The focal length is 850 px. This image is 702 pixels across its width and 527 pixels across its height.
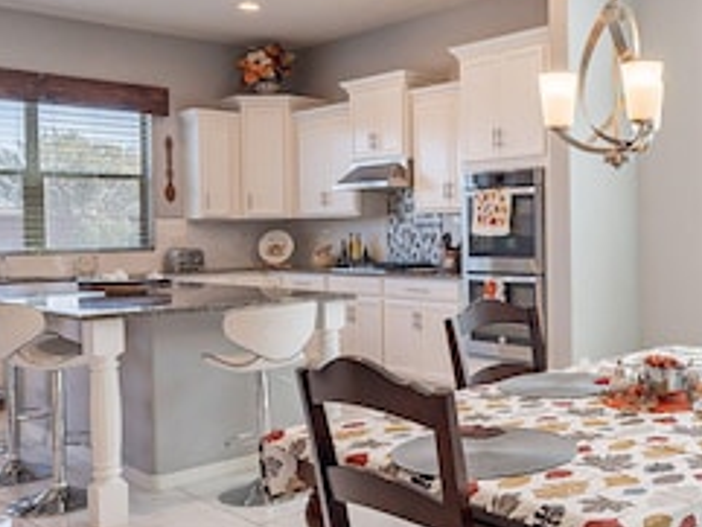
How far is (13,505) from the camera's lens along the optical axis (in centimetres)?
418

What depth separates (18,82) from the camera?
22.8 ft

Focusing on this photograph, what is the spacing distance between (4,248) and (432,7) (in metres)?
3.60

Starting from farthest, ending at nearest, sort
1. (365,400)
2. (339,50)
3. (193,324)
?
(339,50), (193,324), (365,400)

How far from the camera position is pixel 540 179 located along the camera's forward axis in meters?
4.86

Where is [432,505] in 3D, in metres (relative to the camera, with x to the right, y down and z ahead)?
(0.14, 0.40, 1.42)

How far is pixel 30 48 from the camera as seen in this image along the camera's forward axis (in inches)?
278

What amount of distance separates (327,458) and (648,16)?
4124 mm

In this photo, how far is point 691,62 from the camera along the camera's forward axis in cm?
460

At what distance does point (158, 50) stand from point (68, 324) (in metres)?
4.19

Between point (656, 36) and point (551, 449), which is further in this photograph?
point (656, 36)

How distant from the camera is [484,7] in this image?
6127mm

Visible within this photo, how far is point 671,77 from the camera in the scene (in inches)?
185

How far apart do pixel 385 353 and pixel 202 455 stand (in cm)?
201

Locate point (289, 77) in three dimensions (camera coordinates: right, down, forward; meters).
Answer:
(-0.48, -1.71, 8.12)

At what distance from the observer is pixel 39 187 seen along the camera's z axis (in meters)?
7.18

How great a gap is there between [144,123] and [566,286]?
4290mm

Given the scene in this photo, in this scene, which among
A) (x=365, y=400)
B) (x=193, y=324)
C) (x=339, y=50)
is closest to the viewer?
(x=365, y=400)

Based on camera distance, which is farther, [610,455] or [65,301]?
[65,301]

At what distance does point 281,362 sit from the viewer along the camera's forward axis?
3.81 m

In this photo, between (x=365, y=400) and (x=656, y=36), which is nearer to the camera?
(x=365, y=400)

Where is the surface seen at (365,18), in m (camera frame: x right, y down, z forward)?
(0.16, -1.96, 6.95)

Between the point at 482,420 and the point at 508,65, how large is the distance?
11.9ft
